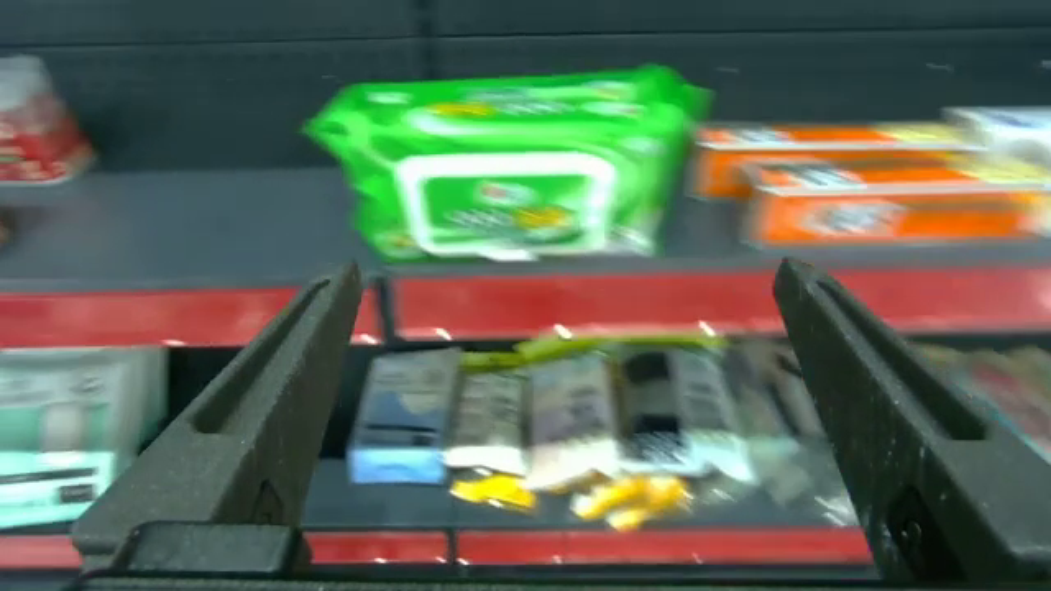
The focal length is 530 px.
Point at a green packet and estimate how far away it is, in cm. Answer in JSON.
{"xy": [509, 169], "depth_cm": 29.1}
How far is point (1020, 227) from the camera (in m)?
0.359
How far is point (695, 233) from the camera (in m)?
0.375
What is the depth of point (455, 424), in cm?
72.6
